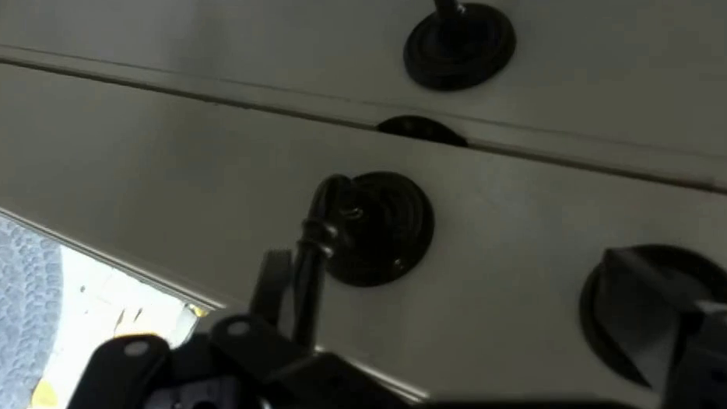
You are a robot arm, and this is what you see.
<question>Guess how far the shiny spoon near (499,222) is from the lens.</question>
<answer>Shiny spoon not found</answer>
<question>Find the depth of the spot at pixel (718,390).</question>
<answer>~9.1 cm</answer>
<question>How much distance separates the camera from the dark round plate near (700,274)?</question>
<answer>~22.9 cm</answer>
